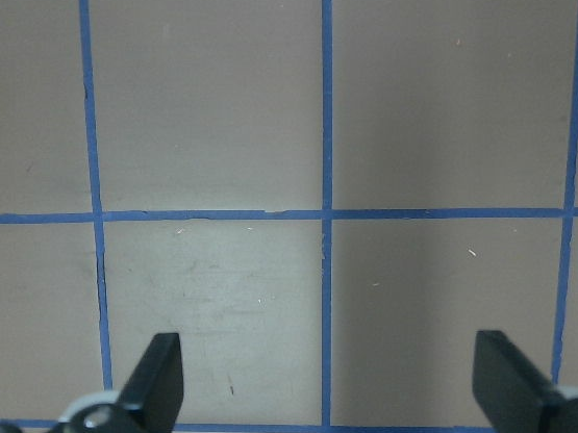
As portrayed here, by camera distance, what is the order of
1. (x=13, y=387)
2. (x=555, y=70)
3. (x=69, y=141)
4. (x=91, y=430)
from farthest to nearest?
(x=13, y=387) > (x=69, y=141) > (x=555, y=70) > (x=91, y=430)

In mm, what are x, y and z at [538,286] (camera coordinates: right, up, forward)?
(255, -72, 495)

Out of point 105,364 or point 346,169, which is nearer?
point 346,169

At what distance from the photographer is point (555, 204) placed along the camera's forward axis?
483 mm

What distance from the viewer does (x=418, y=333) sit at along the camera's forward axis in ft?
1.667

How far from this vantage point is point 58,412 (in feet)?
1.781

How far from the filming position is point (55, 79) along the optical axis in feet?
1.627

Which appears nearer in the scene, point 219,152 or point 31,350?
point 219,152

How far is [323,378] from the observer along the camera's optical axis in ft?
1.707

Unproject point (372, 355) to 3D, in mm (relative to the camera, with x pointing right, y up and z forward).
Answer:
(88, -148, 514)

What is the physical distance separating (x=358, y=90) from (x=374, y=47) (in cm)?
4.3

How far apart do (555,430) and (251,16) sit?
45.9 centimetres

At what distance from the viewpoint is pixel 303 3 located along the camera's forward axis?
47.4 centimetres

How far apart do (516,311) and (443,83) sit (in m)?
0.244

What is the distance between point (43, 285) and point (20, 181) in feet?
0.372

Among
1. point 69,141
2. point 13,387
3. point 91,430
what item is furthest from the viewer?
point 13,387

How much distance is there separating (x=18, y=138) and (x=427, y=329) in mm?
469

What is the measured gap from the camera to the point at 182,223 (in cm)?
50.8

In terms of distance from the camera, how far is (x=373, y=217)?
49.6cm

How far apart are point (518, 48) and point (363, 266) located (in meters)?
0.259

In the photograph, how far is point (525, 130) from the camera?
0.476 metres

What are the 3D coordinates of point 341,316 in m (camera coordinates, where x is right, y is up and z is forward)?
(0.055, -0.106, 0.511)
